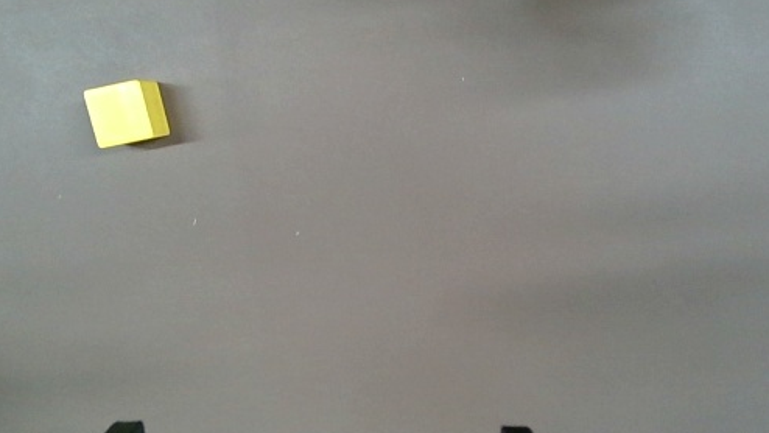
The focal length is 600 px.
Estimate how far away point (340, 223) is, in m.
0.570
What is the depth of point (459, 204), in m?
0.566
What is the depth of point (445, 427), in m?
0.609
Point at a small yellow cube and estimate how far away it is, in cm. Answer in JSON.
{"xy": [126, 111], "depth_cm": 50.5}
